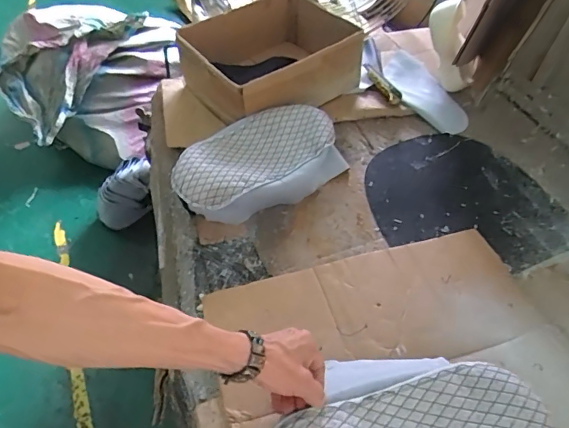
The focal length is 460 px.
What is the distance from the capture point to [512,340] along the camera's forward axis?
68.4 cm

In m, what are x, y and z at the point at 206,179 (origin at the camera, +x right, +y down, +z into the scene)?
(-0.131, -0.058, 0.772)

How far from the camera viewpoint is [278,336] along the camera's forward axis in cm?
50.9

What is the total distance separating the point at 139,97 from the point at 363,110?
1.144 meters

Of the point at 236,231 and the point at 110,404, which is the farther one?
the point at 110,404

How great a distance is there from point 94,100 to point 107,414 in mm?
1170

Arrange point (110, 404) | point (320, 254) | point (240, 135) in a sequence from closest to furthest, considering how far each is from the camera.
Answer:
point (320, 254), point (240, 135), point (110, 404)

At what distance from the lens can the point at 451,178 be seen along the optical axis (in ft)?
2.948

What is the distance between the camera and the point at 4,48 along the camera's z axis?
5.505 feet

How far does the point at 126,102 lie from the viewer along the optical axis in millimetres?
1817

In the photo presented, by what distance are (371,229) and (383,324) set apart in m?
0.190

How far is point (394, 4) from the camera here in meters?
1.350

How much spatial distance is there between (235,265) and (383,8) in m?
1.027

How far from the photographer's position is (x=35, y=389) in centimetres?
132.3

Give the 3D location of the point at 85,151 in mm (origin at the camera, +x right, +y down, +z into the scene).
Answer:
(-822, -260, 1893)

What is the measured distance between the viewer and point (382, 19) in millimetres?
1461

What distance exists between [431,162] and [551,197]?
0.236 m

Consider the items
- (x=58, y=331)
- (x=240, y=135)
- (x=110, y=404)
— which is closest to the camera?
(x=58, y=331)

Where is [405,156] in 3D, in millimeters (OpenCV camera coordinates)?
(249, -118, 940)

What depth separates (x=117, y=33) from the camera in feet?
5.898

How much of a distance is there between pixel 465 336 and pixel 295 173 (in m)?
0.383

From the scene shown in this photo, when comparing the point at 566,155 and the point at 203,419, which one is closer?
the point at 203,419

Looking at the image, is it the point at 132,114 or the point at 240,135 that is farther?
the point at 132,114
